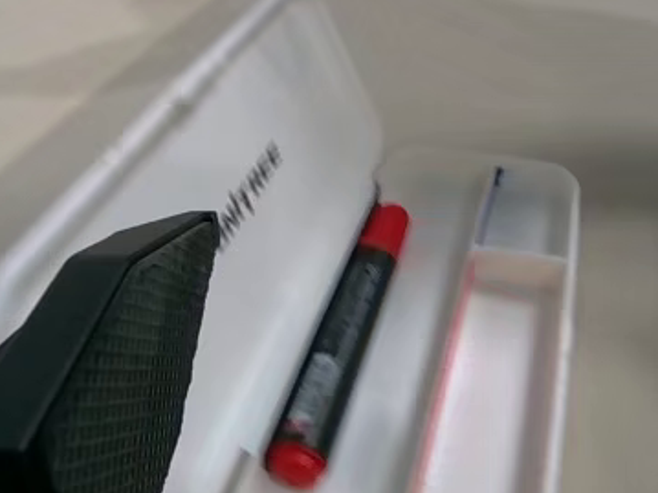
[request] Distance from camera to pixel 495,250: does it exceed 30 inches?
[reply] no
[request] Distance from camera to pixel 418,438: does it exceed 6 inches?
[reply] yes
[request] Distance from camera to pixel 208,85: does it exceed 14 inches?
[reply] no
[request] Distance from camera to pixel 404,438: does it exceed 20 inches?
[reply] no
